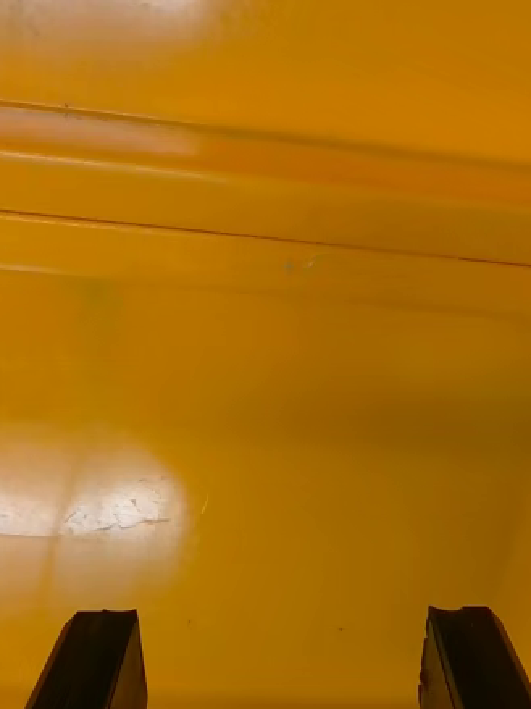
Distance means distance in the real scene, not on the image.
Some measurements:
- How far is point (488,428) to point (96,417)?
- 15.8 cm
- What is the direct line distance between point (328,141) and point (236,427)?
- 11.5 cm
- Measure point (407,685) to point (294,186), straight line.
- 26.8 cm
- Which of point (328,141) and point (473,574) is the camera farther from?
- point (473,574)
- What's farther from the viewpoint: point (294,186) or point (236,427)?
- point (236,427)
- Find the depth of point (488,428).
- 25.8 cm
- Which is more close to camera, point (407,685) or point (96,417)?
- point (96,417)
